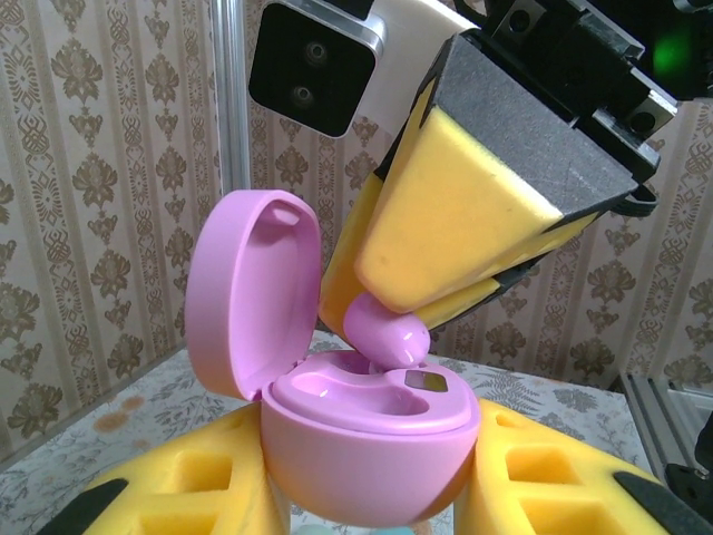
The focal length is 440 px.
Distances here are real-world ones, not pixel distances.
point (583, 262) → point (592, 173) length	65 centimetres
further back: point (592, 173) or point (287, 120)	point (287, 120)
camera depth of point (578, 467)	6 centimetres
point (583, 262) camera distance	68 centimetres
